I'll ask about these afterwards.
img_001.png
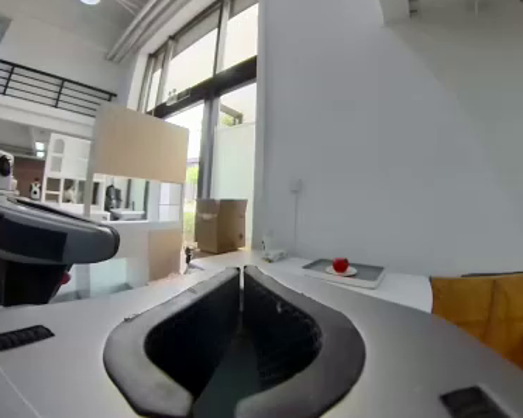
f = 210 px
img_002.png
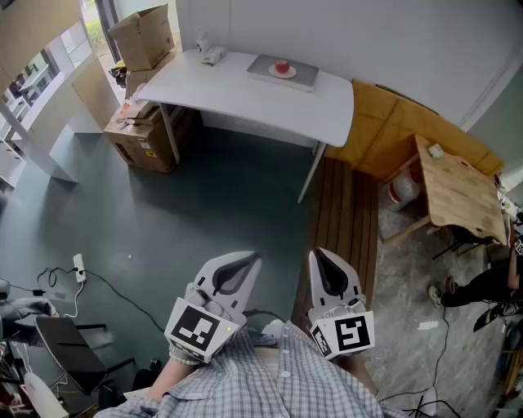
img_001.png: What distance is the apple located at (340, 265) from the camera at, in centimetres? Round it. 105
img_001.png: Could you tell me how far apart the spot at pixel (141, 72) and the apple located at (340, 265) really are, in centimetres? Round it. 567
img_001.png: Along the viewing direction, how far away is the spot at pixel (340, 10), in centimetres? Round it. 123
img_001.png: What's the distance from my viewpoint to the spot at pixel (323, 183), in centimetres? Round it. 146
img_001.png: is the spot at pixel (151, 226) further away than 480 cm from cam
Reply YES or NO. NO.
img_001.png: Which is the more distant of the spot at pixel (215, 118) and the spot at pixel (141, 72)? spot at pixel (141, 72)
